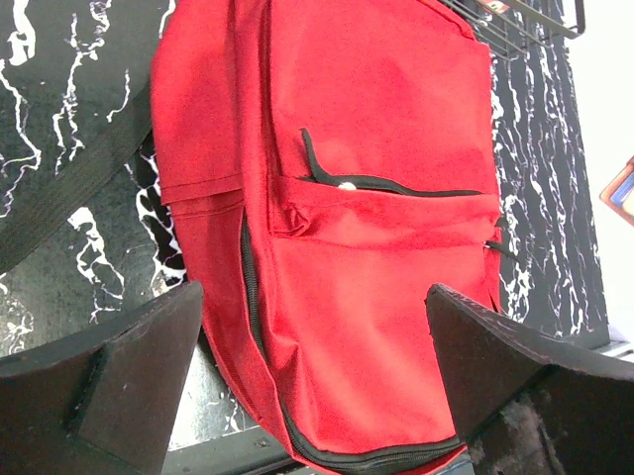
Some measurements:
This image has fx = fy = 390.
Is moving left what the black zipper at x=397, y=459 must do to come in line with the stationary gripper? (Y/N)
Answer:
Y
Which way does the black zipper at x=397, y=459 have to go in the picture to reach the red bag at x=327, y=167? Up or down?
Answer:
up
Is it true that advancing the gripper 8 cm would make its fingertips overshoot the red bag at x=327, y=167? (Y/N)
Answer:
N
